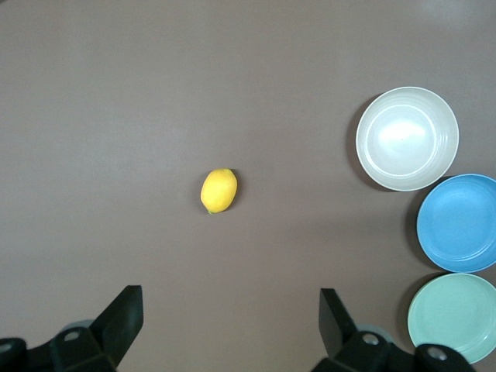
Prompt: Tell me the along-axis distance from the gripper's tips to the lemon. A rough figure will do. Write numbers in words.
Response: Thirty-nine centimetres

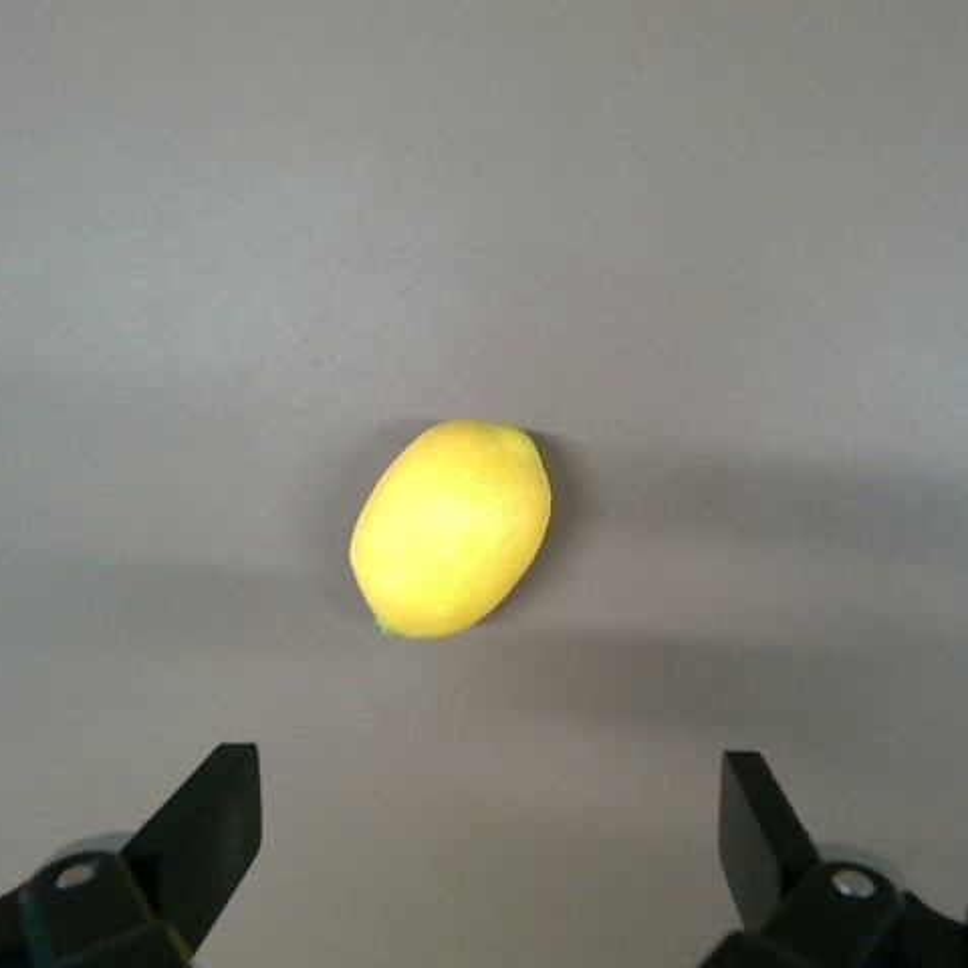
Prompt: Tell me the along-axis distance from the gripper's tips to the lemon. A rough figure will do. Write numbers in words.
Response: Eleven centimetres

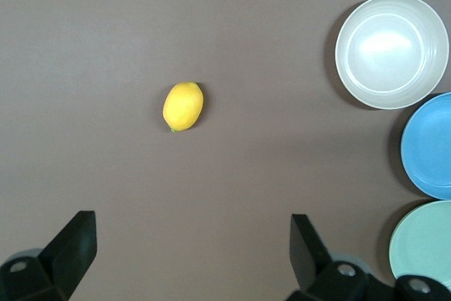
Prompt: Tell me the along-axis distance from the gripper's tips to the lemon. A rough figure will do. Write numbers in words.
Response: Thirty-eight centimetres

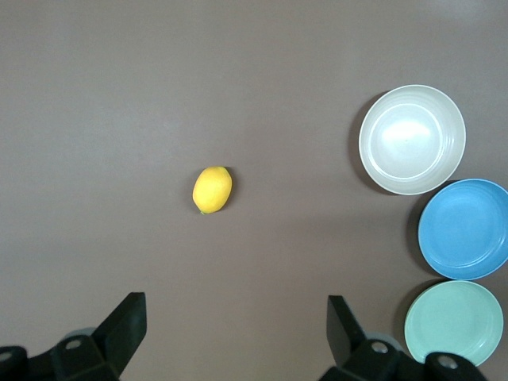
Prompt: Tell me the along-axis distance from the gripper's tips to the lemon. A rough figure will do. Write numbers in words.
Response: Thirty-seven centimetres

